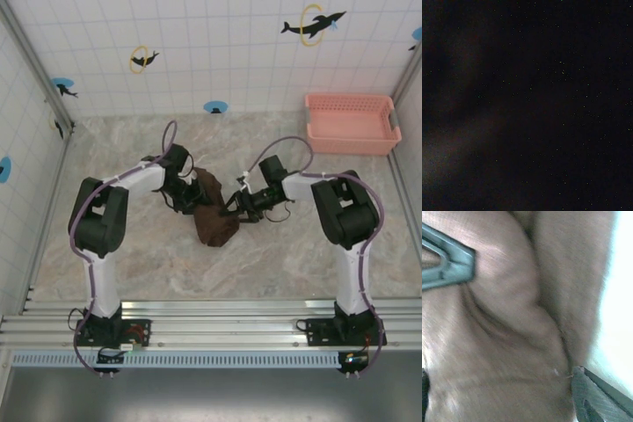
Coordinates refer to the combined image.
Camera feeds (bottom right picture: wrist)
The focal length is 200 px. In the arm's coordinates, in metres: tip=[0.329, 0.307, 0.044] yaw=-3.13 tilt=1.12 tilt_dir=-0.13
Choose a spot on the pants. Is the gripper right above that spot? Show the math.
Pants: at (501, 334)
Going straight down, the gripper lands at: (502, 378)
Gap right in the picture ≈ -0.005 m
Gap up in the picture ≈ 0.020 m
Picture right, in the arm's axes = (cos(yaw), sin(yaw)) = (cos(-3.13), sin(-3.13)) = (-1.000, -0.012)
Picture up, in the arm's axes = (-sin(yaw), cos(yaw)) = (0.012, -1.000)
Move = gap right × picture right + gap up × picture up = -0.005 × (-1.000, -0.012) + 0.020 × (0.012, -1.000) = (0.005, -0.020) m
Target = tip + move = (0.329, 0.307) + (0.005, -0.020) = (0.334, 0.287) m
Distance to move = √(0.005² + (-0.020)²) = 0.021 m
Lined up (within 0.02 m)? 0.021 ≥ 0.02, so no
